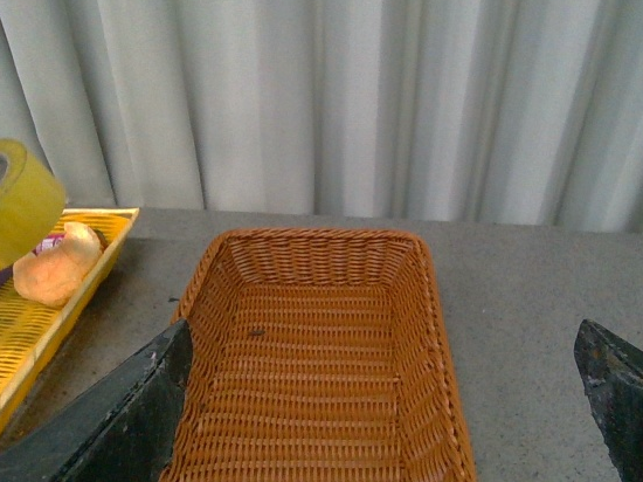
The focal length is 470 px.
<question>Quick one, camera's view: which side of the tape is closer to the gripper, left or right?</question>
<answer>right</answer>
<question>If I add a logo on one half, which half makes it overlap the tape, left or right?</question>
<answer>left</answer>
